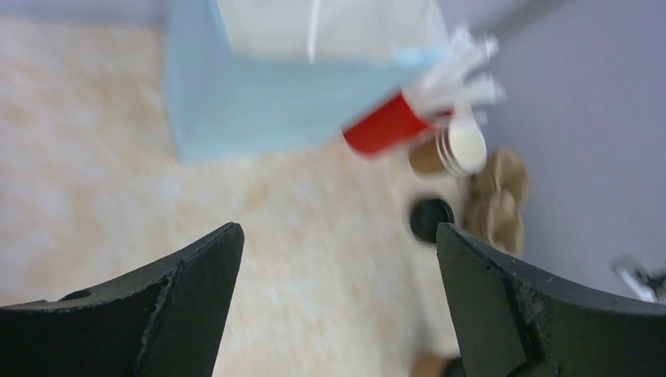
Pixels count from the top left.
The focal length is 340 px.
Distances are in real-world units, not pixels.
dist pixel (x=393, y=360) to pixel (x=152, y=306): 21 inches.
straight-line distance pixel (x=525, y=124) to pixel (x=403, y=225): 16 inches.
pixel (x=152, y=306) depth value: 3 inches.
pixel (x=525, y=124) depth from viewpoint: 30 inches.
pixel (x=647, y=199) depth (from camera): 24 inches.
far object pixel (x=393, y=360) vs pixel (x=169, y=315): Pixel (x=393, y=360).
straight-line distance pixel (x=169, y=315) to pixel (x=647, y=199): 31 inches.
